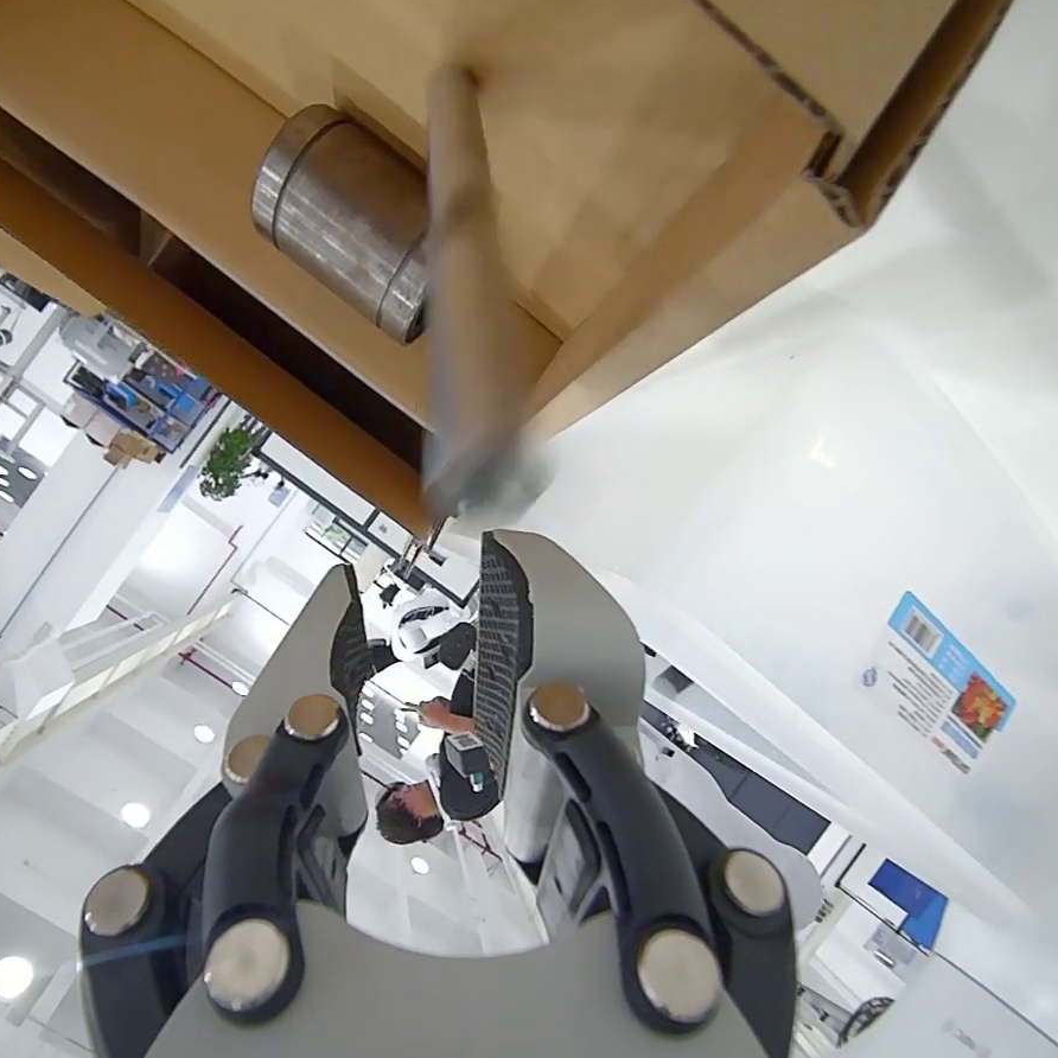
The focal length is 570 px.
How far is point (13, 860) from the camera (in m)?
2.88
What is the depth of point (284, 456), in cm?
155.4
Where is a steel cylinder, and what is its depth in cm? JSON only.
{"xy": [339, 210], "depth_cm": 18.7}
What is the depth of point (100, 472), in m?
5.25
